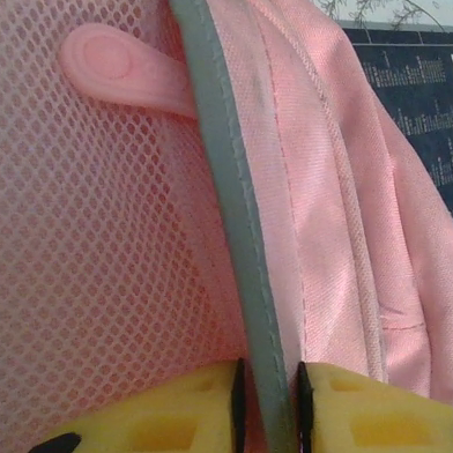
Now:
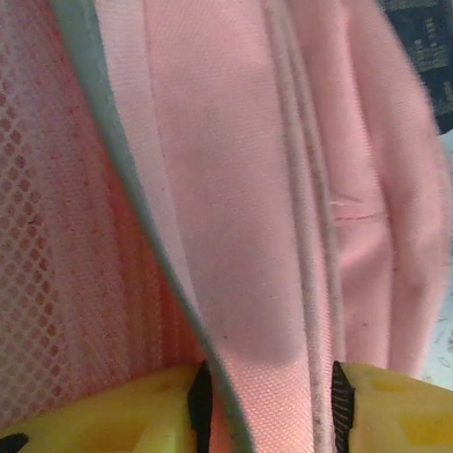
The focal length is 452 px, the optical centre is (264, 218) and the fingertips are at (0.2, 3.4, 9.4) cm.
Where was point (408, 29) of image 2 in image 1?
[432, 150]
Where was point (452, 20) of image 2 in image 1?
out of view
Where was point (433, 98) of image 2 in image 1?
out of view
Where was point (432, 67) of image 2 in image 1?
[452, 180]
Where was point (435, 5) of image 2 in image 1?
out of view
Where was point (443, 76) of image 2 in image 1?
out of view
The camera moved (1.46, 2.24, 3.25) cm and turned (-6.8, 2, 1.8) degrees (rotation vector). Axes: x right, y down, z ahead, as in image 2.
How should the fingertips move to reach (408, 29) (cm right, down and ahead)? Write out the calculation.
Match in image 1: (432, 150)
Lens distortion: small
Without the rotation = (432, 150) rotated by (6.8, -2, -1.8) degrees = (415, 90)
Parallax in y = 90 - 29 = 61 px
Pixels from centre = 90 - 218 = -128 px
Depth = (focal length · move down - pixels from centre · move ahead) / parallax = (452 · 2.24 - (-128) · 3.25) / 61 = (1012.48 - (-416)) / 61 = 1428.48 / 61 = 23.4 cm
Right of the camera ≈ 7.6 cm
Down from the camera ≈ -9.9 cm
From the fingertips = (right, down, depth) - fingertips = (7.6, -9.9, 23.4) - (0.2, 3.4, 9.4) = (7.4, -13.3, 14.0) cm
If I closed now, would that point be between the fingertips? no
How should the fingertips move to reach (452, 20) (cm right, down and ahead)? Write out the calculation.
Match in image 1: out of view, so can't triangulate
Depth by eye ≈ 25.3 cm
Right of the camera ≈ 10.7 cm
Down from the camera ≈ -11.2 cm
From the fingertips = (right, down, depth) - fingertips = (10.7, -11.2, 25.3) - (0.2, 3.4, 9.4) = (10.5, -14.6, 15.9) cm
If I closed now, would that point be between the fingertips? no
